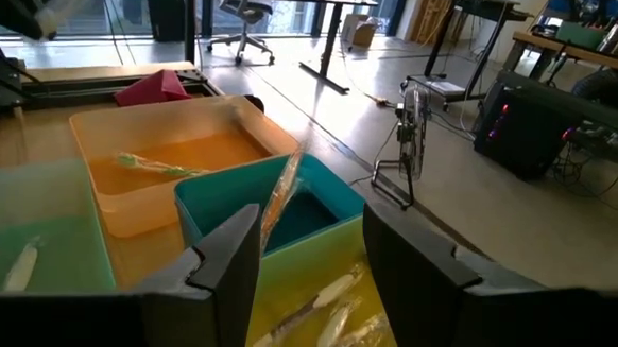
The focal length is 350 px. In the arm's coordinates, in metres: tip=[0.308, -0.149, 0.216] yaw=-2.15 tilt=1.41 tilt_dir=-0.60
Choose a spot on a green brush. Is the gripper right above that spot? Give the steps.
Green brush: at (156, 165)
Where the gripper would land: below the picture
Gap right in the picture: about -0.163 m
Gap up in the picture: about 0.311 m
Picture right, in the arm's axes = (cos(yaw), sin(yaw)) = (cos(-2.15), sin(-2.15)) = (-0.547, -0.837)
Picture up, in the arm's axes = (-sin(yaw), cos(yaw)) = (0.837, -0.547)
Move = gap right * picture right + gap up * picture up = -0.163 * (-0.547, -0.837) + 0.311 * (0.837, -0.547) = (0.349, -0.034) m
Target = tip + move = (0.308, -0.149) + (0.349, -0.034) = (0.657, -0.183) m
Length of the move = sqrt(0.349^2 + (-0.034)^2) = 0.351 m
Lined up (within 0.02 m)? 0.351 >= 0.02, so no
